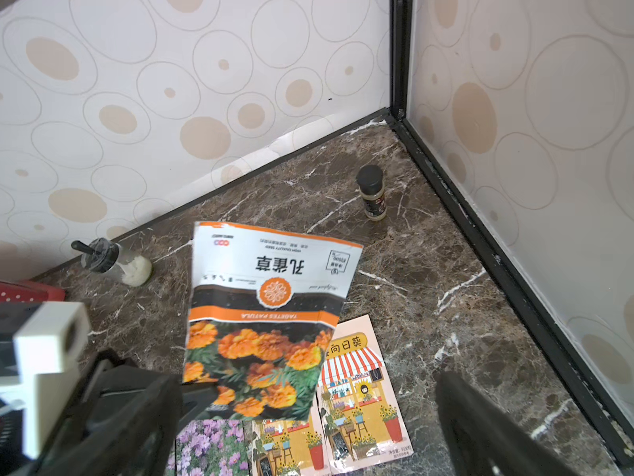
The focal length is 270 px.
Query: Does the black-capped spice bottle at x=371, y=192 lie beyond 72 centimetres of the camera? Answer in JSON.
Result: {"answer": false}
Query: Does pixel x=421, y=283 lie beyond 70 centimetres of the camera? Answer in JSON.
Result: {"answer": false}
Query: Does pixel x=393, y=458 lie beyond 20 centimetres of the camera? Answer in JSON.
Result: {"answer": true}
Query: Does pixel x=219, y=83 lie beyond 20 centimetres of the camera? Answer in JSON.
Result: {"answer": true}
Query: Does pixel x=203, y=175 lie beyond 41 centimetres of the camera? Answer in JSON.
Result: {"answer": true}
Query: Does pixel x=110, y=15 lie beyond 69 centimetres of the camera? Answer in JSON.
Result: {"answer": false}
